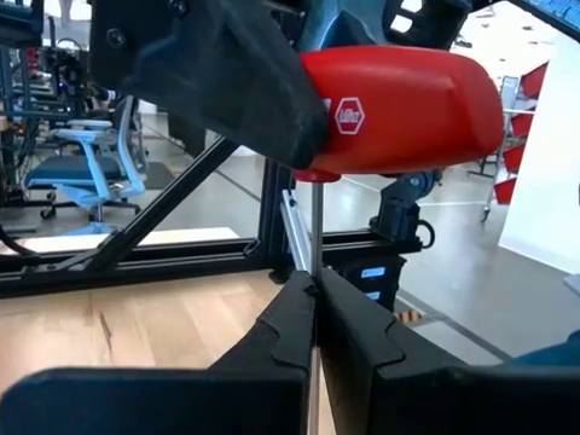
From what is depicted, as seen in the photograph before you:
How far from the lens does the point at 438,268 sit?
268.2cm

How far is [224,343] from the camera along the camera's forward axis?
0.369 m

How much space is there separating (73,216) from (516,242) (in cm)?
349.0

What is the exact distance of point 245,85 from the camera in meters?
0.083

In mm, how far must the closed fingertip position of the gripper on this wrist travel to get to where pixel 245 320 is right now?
318

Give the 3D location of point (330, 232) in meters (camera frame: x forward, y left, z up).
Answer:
(0.659, -0.067, -0.025)

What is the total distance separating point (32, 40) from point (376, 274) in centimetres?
56.2

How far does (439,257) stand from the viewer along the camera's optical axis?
9.513ft

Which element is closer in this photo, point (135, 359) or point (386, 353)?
point (386, 353)

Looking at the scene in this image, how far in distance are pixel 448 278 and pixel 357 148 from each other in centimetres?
269.1

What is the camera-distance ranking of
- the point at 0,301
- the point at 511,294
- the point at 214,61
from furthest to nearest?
the point at 511,294 → the point at 0,301 → the point at 214,61

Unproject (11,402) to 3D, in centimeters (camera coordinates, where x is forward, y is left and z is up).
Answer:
(3.5, 2.6, -1.7)

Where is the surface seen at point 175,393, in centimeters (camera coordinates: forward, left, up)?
(3.5, 1.0, -1.6)

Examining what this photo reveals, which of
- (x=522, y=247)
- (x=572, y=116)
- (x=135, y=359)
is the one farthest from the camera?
(x=522, y=247)

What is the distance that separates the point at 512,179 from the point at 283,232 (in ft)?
12.276

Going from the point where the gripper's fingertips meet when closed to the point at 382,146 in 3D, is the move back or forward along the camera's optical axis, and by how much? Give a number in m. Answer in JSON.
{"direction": "back", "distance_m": 0.033}

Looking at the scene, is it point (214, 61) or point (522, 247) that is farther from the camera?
point (522, 247)

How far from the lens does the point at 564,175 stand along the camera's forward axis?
2801 millimetres

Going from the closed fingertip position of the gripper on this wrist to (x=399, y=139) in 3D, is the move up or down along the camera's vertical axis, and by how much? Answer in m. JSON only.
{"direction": "up", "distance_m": 0.035}

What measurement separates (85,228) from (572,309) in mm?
3066

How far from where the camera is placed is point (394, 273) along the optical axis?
25.32 inches

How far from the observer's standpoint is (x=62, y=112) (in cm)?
179.8

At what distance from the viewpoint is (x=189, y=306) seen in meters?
0.427

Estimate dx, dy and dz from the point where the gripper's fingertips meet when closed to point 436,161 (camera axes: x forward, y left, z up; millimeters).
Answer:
(-34, -20, 31)

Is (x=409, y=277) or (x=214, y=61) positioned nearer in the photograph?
(x=214, y=61)

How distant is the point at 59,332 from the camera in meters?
0.355

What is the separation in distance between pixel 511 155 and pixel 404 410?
4139 mm
